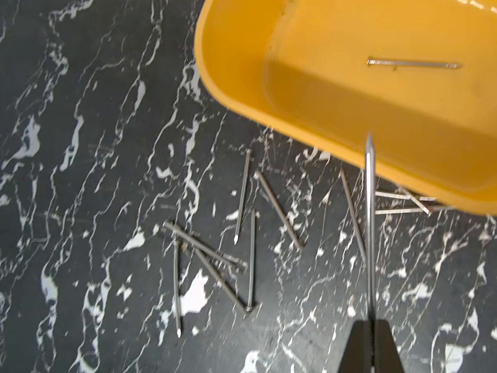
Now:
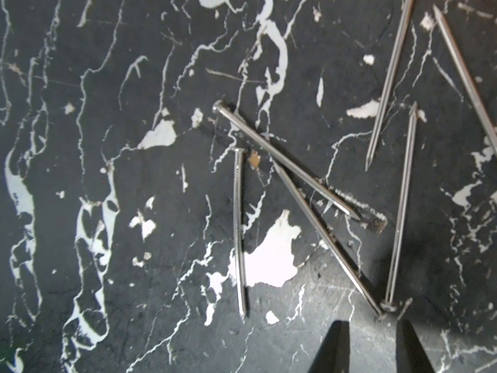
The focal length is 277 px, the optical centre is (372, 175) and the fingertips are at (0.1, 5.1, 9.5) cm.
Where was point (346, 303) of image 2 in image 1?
[231, 313]
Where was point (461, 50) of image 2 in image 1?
[269, 185]
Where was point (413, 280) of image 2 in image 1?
[261, 294]
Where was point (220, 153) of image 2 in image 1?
[167, 246]
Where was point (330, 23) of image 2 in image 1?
[216, 179]
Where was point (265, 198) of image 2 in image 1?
[190, 265]
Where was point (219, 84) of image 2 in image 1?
[167, 212]
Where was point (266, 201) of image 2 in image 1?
[190, 267]
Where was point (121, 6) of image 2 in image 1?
[118, 180]
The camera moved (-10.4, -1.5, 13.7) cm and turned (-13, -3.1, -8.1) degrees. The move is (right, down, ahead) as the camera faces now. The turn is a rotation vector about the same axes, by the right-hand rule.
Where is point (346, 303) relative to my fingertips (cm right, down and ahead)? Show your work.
In image 1: (231, 313)
Lens distortion: small
With the camera's turn undone = (231, 313) rotated by (13, 3.1, 8.1) degrees = (247, 222)
Shift in x = 247 - 346 = -99 px
Pixels from centre = 247 - 372 = -125 px
Depth = (focal length × move right - pixels from centre × move ahead) / shift = (277 × (-10.4) - (-125) × 13.7) / (-99) = (-2880.8 - (-1712.5)) / (-99) = -1168.3 / (-99) = 11.8 cm
Right of the camera ≈ -1.1 cm
Down from the camera ≈ 5.1 cm
Offset = (right, down, depth) - fingertips = (-1.1, 5.1, 11.8) - (0.1, 5.1, 9.5) = (-1.2, 0.0, 2.3) cm
Between the fingers? no
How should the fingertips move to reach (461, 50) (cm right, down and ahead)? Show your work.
In image 1: (269, 185)
Lens distortion: small
With the camera's turn undone = (269, 185) rotated by (13, 3.1, 8.1) degrees = (288, 108)
Shift in x = 288 - 461 = -173 px
Pixels from centre = 288 - 372 = -84 px
Depth = (focal length × move right - pixels from centre × move ahead) / shift = (277 × (-10.4) - (-84) × 13.7) / (-173) = (-2880.8 - (-1150.8)) / (-173) = -1730 / (-173) = 10.0 cm
Right of the camera ≈ 3.2 cm
Down from the camera ≈ -4.2 cm
Offset = (right, down, depth) - fingertips = (3.2, -4.2, 10.0) - (0.1, 5.1, 9.5) = (3.1, -9.3, 0.5) cm
Between the fingers? no
